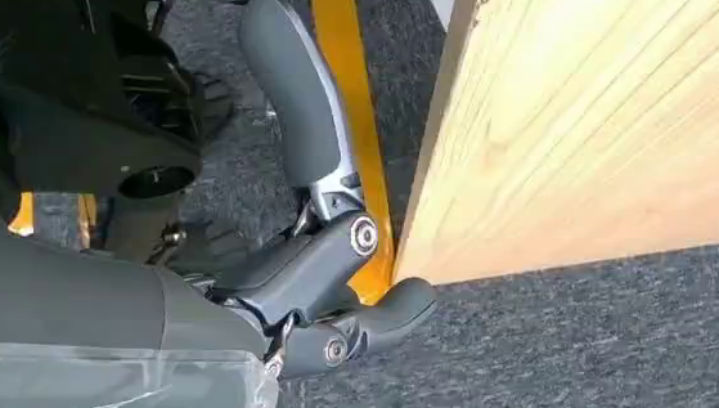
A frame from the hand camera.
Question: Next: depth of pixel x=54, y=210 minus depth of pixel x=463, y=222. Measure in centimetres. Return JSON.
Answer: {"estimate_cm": 37.4}

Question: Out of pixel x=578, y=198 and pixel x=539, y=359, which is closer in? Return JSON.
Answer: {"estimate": "pixel x=578, y=198"}

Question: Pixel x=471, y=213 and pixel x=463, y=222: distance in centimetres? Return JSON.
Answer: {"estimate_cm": 2.0}

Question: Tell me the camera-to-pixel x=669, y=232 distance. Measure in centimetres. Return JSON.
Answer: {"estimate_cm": 58.2}

